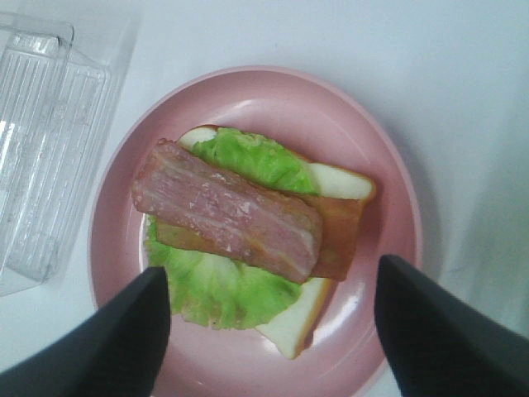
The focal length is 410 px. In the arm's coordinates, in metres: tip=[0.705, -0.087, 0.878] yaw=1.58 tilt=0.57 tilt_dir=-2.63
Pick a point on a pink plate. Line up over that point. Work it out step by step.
Pink plate: pixel (285, 105)
Where the gripper would land: (315, 267)
Error right in the picture ~ -0.021 m
Error up in the picture ~ 0.095 m
Picture right, in the arm's axes = (cos(yaw), sin(yaw)) = (cos(1.58), sin(1.58)) = (-0.009, 1.000)
Picture up, in the arm's axes = (-sin(yaw), cos(yaw)) = (-1.000, -0.009)
Move = error right * picture right + error up * picture up = -0.021 * (-0.009, 1.000) + 0.095 * (-1.000, -0.009) = (-0.095, -0.022) m
Goal = tip + move = (0.705, -0.087) + (-0.095, -0.022) = (0.610, -0.109) m
Length of the move = sqrt((-0.095)**2 + (-0.022)**2) = 0.098 m
Already lined up (within 0.02 m)? 0.098 >= 0.02, so no
